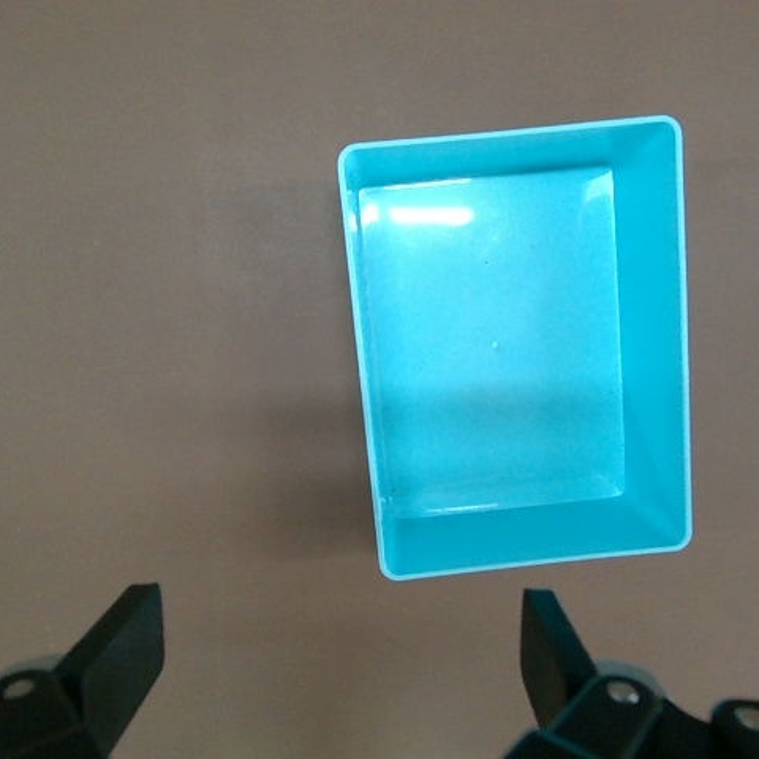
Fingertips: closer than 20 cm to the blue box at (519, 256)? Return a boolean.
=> False
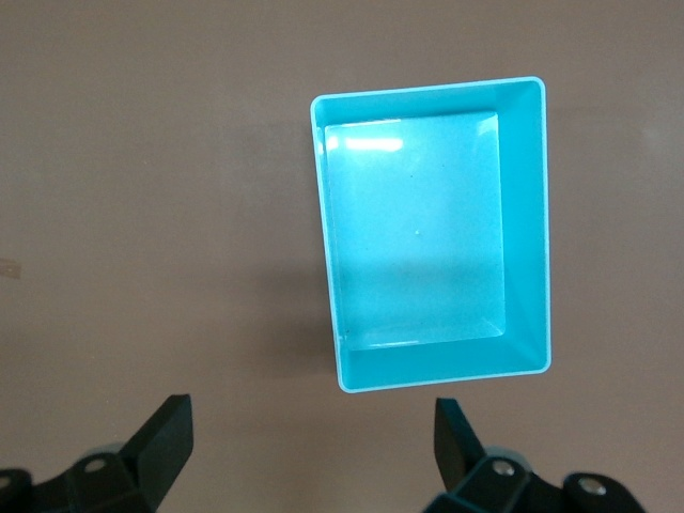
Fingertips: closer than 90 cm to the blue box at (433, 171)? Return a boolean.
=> True
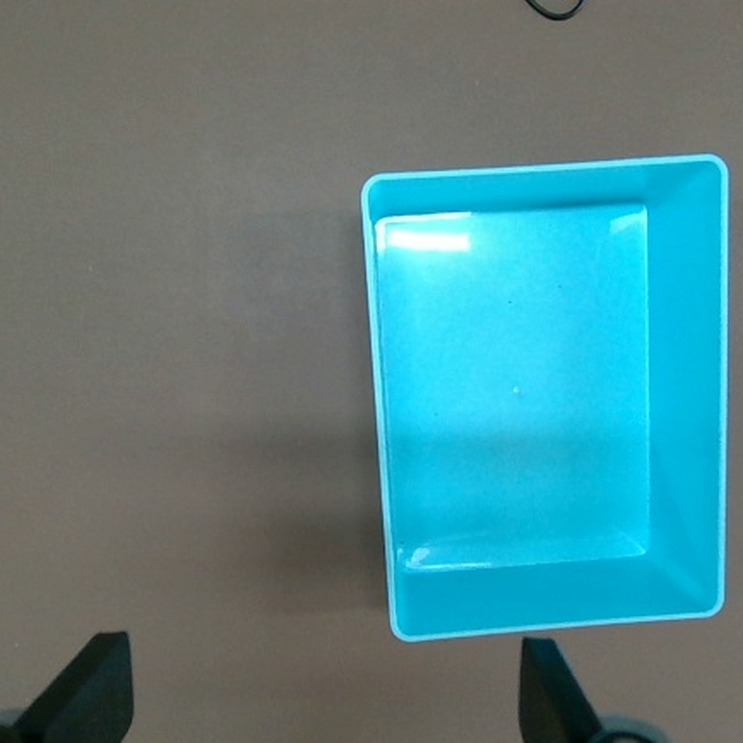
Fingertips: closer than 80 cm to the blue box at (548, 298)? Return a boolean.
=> True
